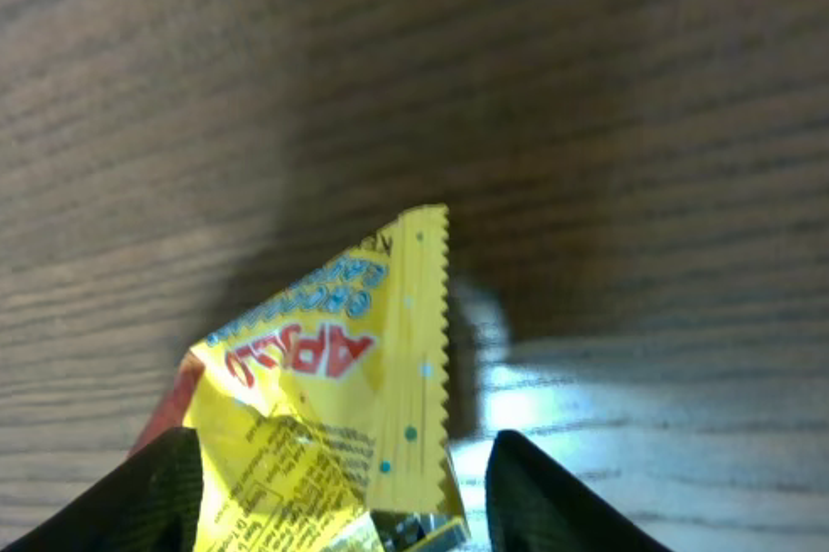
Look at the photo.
> fingertips to the yellow snack packet, full move in tool frame pls
Roughly is fine.
left: 3 mm, then up: 11 mm, then back: 2 mm
